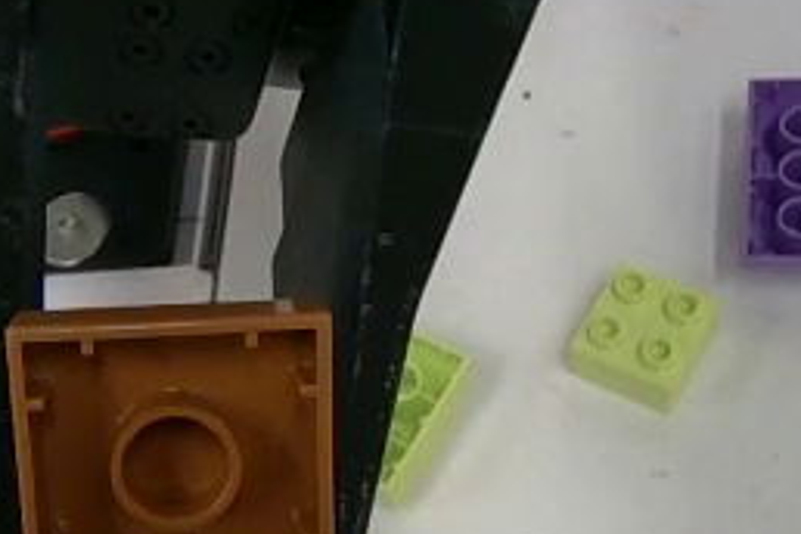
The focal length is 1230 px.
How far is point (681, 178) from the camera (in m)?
0.388
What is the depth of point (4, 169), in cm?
13.3
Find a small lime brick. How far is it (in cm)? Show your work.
Position in the image: (644, 336)
Endpoints: (615, 390), (671, 279)
Span in the image = sqrt((671 - 615)^2 + (390 - 279)^2) = 124 px
Real span ≈ 3.6 cm
Distance = focal length * real span / span in the image = 1230 * 3.6 / 124 = 35.7 cm
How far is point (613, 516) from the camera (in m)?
0.354
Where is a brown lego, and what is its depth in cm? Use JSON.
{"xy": [175, 426], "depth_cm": 12.7}
